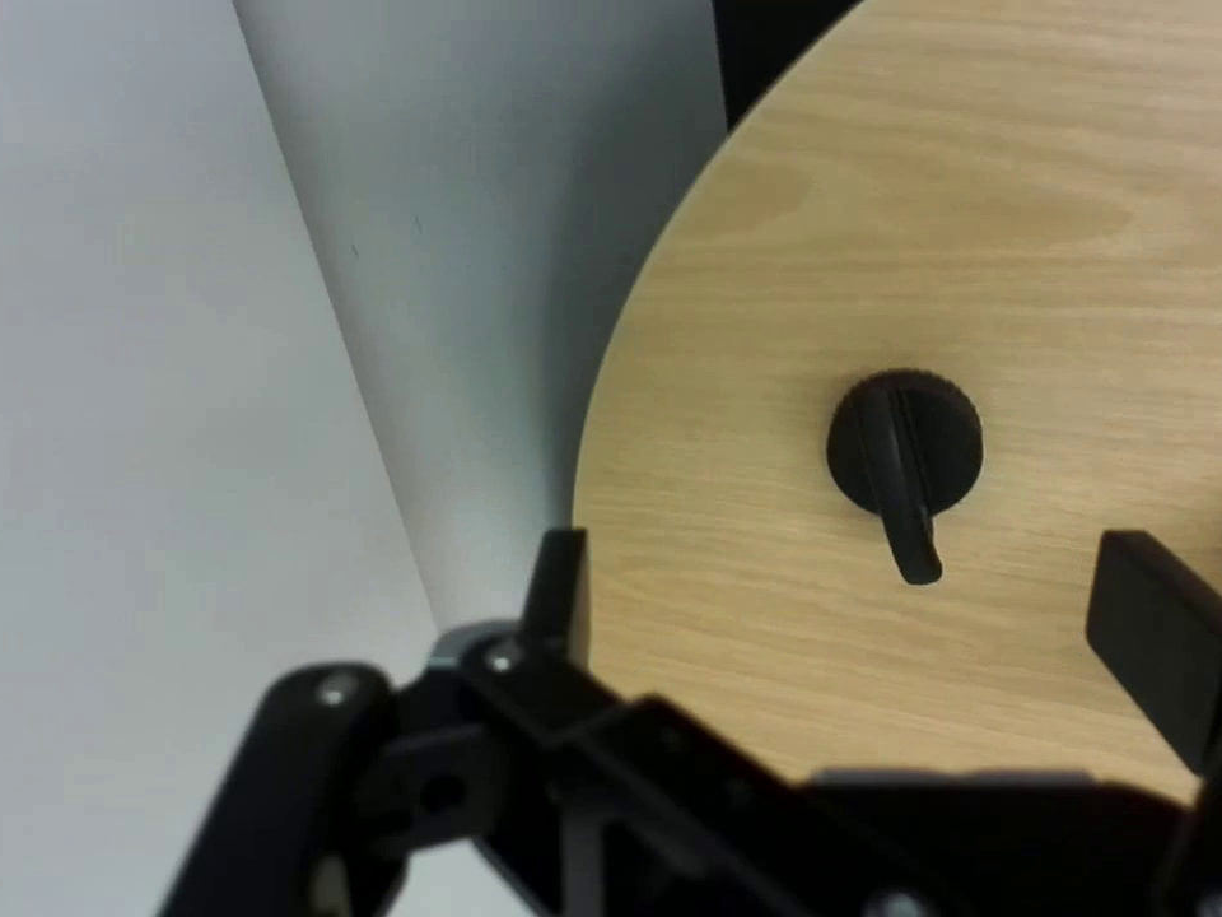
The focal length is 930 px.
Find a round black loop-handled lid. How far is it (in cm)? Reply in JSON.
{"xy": [905, 428], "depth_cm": 40.3}
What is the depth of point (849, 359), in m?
0.425
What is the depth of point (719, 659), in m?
0.528
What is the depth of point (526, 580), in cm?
55.5
